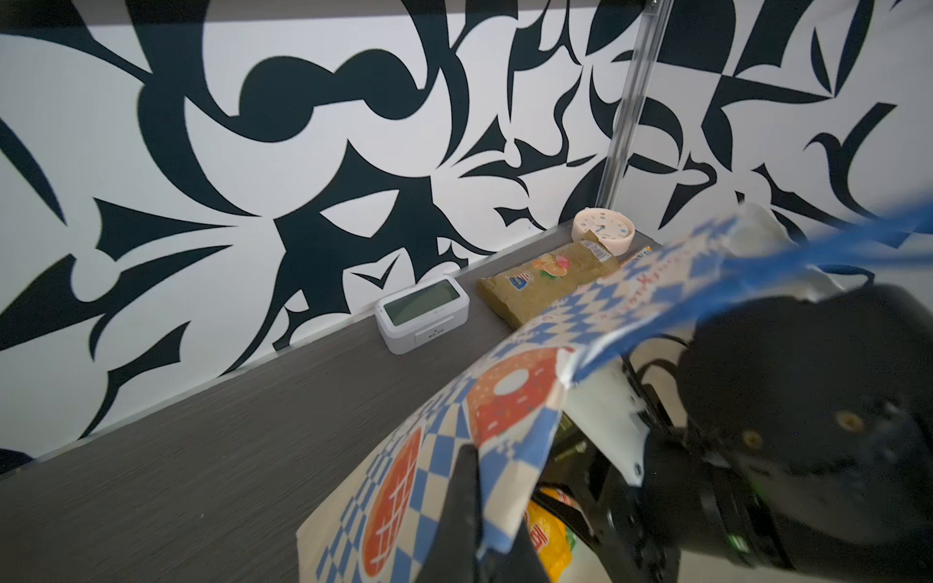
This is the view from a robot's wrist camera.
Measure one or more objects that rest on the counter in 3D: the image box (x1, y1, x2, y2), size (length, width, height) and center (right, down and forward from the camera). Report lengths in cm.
- white digital clock: [375, 275, 469, 355]; [13.6, 7.8, 4.7]; [-6.7, 3.8, 51.4] cm

